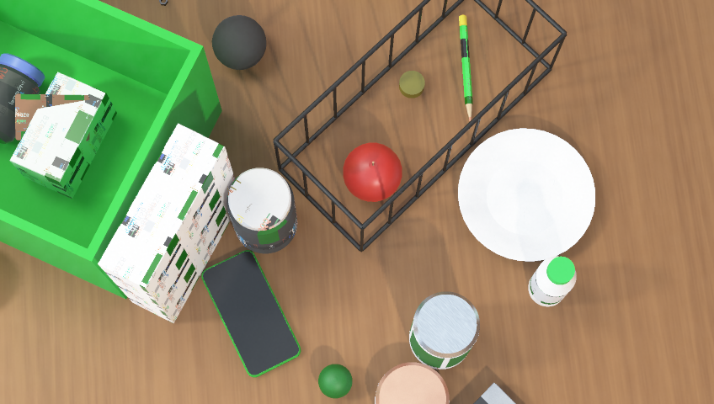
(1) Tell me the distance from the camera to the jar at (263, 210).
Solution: 1.47 m
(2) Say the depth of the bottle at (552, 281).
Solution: 1.48 m
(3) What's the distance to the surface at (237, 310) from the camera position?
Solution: 1.56 m
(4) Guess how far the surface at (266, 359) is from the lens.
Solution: 1.55 m
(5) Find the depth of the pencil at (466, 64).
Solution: 1.64 m
